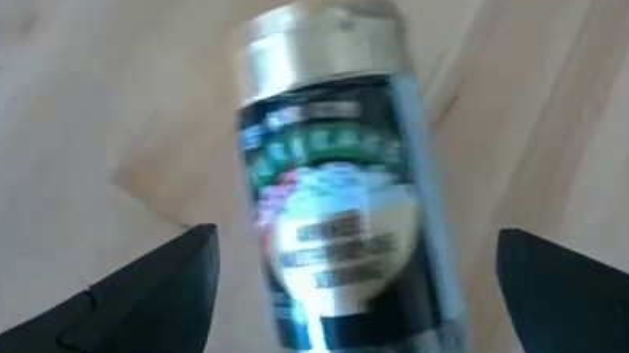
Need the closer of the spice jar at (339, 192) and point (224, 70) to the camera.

The spice jar at (339, 192).

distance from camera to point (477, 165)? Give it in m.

Approx. 0.209 m.

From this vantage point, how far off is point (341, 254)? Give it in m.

Approx. 0.136 m.

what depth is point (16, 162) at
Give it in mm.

Approx. 174 mm.

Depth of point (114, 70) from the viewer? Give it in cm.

Approx. 18.3 cm.

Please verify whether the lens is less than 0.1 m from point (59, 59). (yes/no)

No.

